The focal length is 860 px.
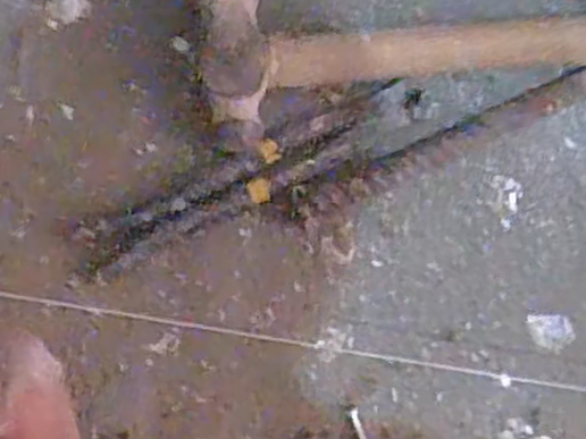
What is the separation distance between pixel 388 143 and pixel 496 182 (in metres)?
0.07

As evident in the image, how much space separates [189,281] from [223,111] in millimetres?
100

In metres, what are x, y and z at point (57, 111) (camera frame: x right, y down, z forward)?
(-0.142, -0.065, 0.511)

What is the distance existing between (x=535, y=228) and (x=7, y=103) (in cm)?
32.2

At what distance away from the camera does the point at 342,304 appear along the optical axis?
1.649 feet

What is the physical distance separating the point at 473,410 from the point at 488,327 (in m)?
0.05

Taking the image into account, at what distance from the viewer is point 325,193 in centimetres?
50.5

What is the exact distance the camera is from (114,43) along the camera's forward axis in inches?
20.18

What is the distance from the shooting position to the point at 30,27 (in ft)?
1.69

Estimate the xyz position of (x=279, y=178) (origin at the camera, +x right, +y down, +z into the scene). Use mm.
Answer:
(-8, -24, 503)

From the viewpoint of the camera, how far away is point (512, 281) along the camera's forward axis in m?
0.51

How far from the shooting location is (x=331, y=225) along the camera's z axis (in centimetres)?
50.5

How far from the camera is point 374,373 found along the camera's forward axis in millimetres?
497

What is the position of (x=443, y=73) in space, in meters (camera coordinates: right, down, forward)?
(0.086, -0.084, 0.507)

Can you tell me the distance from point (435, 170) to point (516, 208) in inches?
2.08

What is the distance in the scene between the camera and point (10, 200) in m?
0.50

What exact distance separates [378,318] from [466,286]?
54 millimetres

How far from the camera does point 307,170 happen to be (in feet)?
1.66
